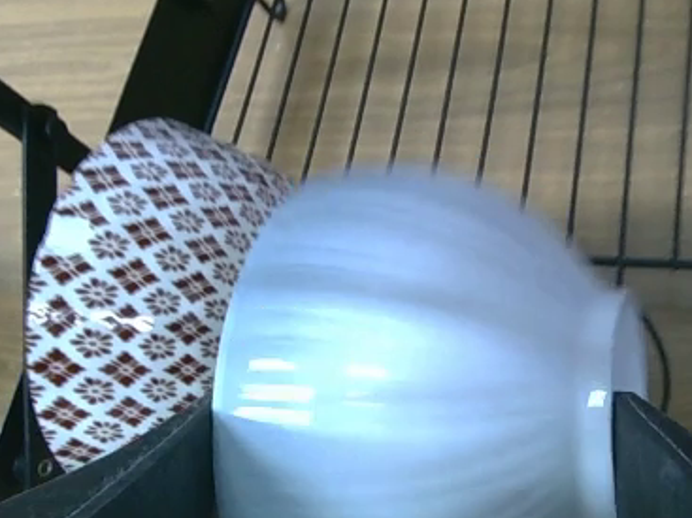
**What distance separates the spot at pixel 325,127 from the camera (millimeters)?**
335 millimeters

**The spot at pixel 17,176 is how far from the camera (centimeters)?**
39.1 centimeters

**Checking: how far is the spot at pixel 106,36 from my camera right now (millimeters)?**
411 millimeters

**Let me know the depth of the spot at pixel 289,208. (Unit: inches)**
6.0 inches

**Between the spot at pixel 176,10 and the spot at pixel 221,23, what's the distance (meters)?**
0.029 meters

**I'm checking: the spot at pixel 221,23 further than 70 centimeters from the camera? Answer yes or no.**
no

